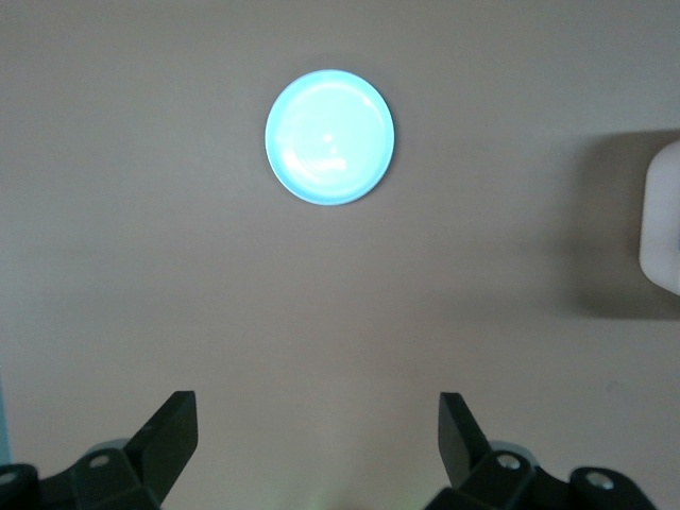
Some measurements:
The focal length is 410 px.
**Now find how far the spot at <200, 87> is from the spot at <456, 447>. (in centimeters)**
63.3 cm

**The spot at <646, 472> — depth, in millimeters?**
613 mm

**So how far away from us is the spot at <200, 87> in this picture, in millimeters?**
615 mm

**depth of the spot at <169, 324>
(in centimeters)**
68.3 cm

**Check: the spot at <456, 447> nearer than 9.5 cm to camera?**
no

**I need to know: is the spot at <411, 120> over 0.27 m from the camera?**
yes

